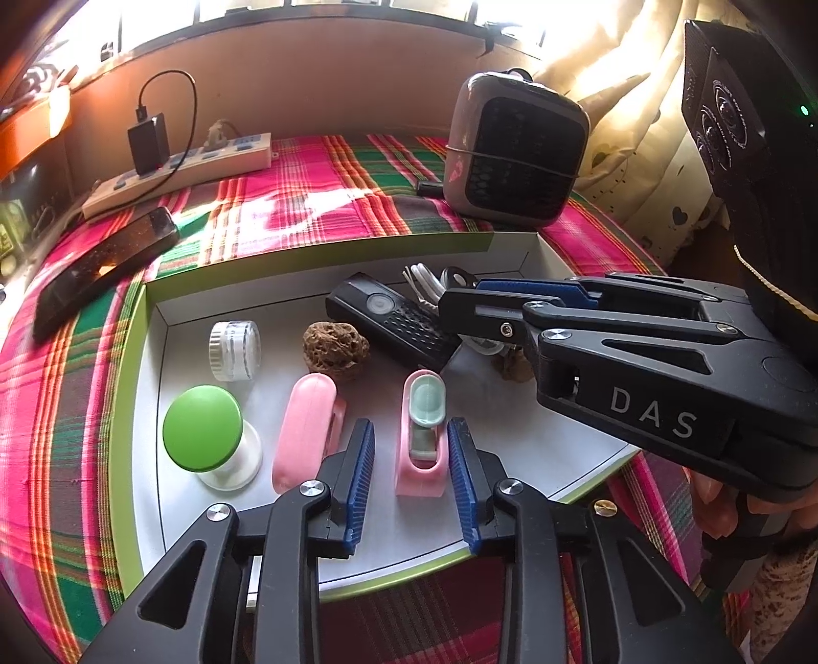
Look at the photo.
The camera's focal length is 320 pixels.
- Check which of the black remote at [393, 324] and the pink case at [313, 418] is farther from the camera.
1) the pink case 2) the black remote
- 2
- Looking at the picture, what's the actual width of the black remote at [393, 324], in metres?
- 0.027 m.
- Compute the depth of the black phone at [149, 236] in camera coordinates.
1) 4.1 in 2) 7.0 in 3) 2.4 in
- 2
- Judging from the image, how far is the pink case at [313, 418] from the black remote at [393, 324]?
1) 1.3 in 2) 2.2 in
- 2
